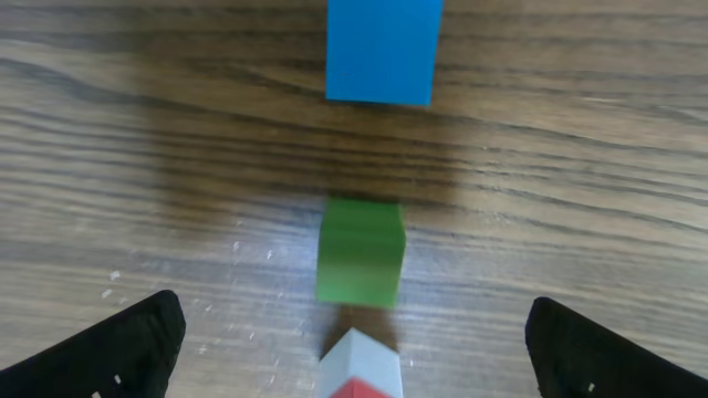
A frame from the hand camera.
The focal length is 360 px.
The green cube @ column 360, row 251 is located 2 centimetres from the end effector's fingertips.
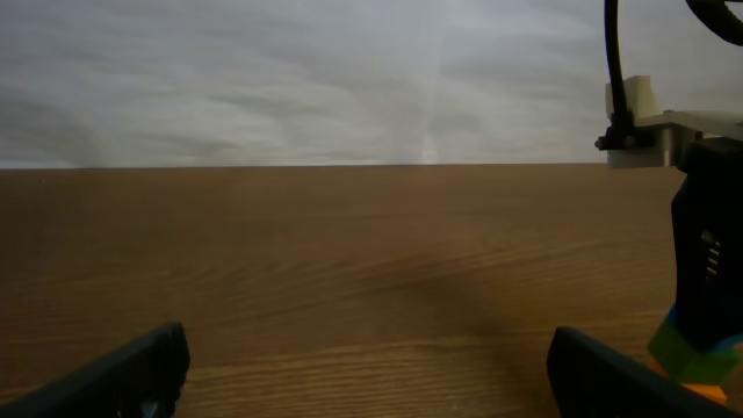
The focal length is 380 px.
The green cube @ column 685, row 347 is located 23 centimetres from the end effector's fingertips.
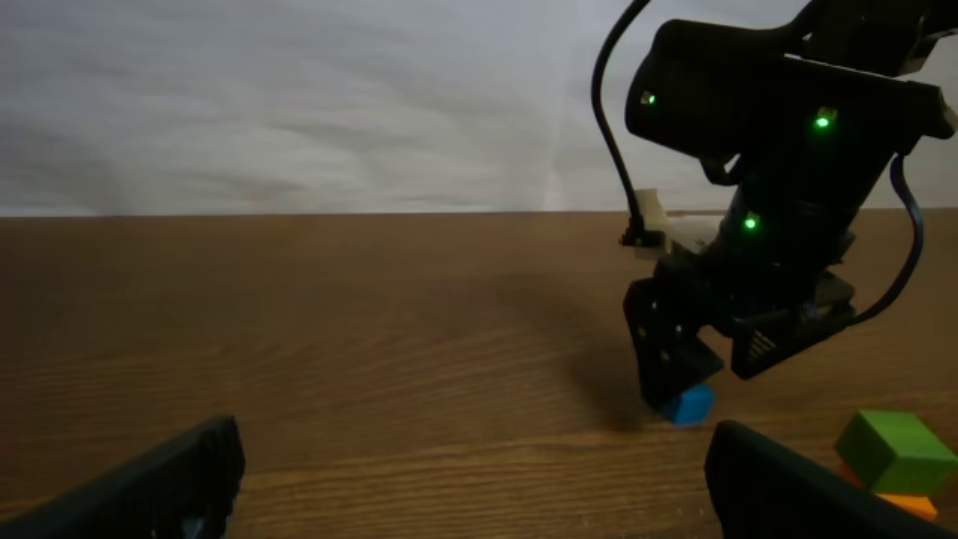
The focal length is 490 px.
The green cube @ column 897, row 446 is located 24 centimetres from the end effector's fingertips.
